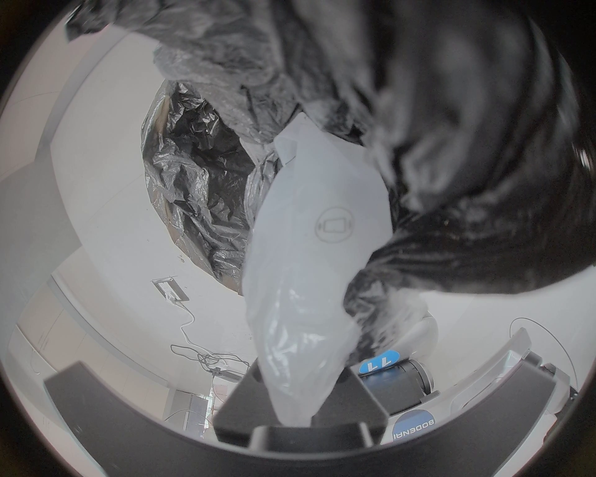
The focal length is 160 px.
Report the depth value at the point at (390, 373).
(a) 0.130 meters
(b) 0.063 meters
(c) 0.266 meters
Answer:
c
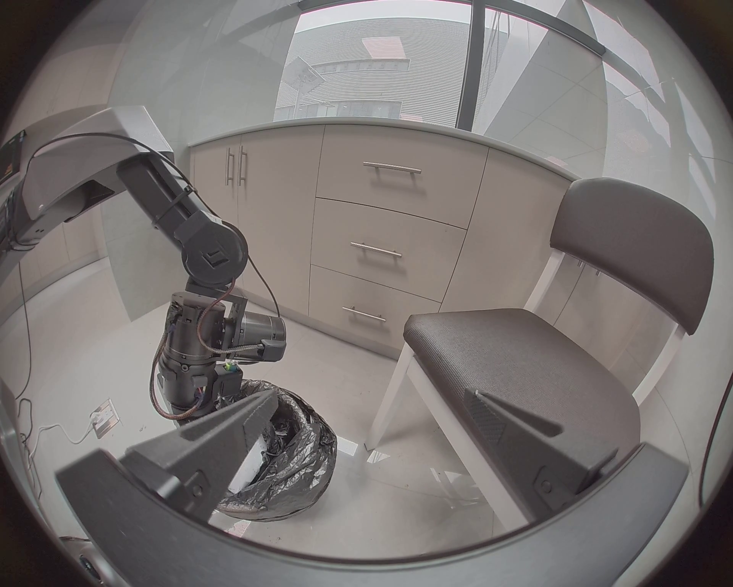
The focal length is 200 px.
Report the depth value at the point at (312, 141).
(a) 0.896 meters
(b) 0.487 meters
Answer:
b
